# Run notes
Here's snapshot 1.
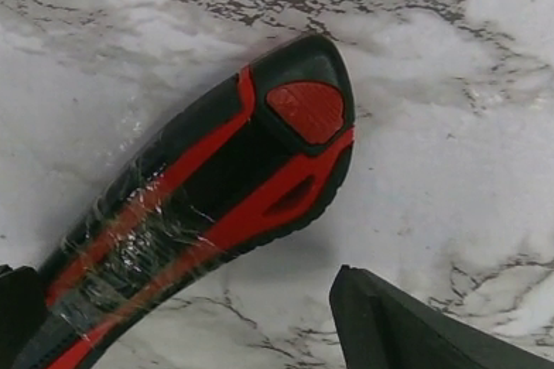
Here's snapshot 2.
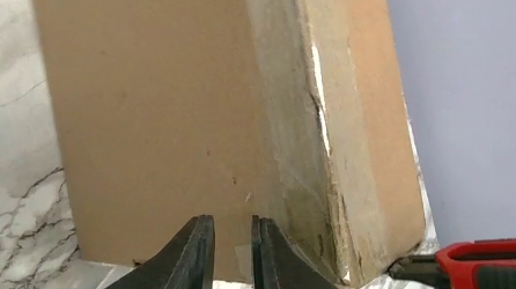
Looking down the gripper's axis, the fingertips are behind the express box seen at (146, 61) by 3 inches.
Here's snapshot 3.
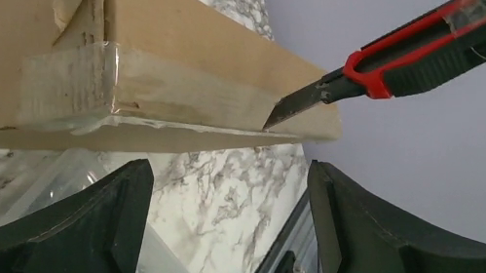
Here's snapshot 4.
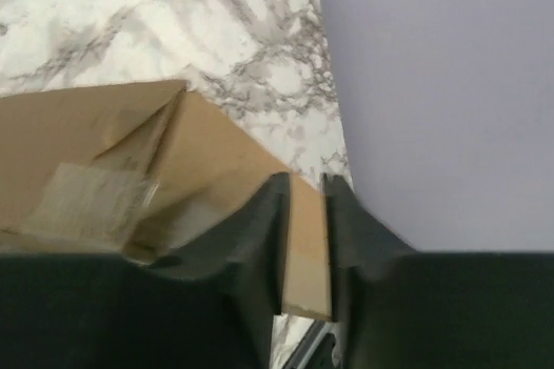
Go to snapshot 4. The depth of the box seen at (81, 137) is 6 inches.
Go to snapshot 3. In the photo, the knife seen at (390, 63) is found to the right of the gripper.
